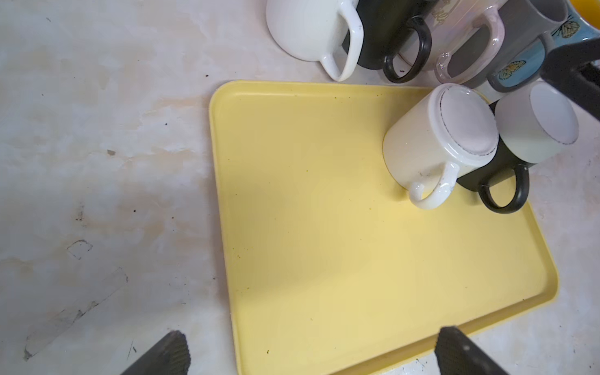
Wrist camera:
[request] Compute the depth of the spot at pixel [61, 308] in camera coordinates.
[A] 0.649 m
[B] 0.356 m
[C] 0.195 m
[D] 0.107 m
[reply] [C]
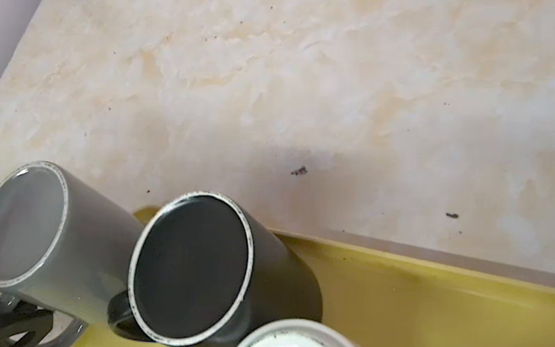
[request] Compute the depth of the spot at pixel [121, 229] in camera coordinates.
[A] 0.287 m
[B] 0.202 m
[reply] [A]
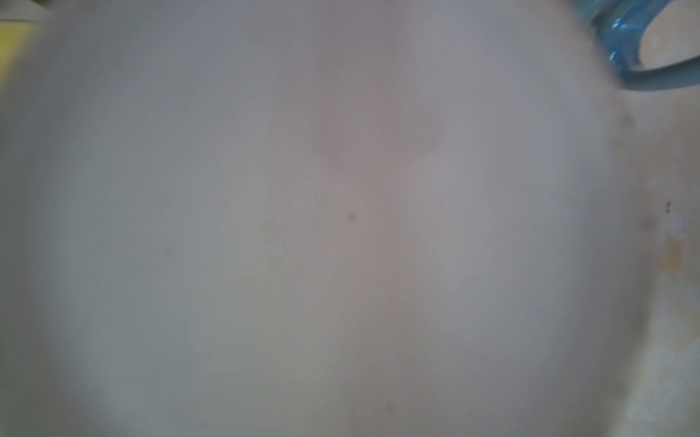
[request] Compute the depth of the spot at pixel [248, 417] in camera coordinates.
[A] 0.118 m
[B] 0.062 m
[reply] [A]
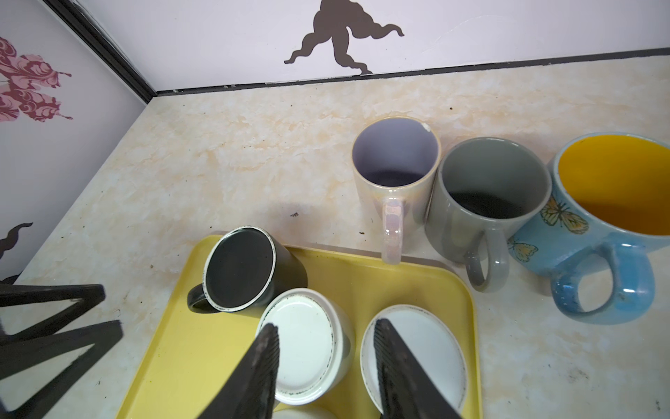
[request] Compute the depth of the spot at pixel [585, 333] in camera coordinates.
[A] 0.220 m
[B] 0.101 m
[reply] [A]
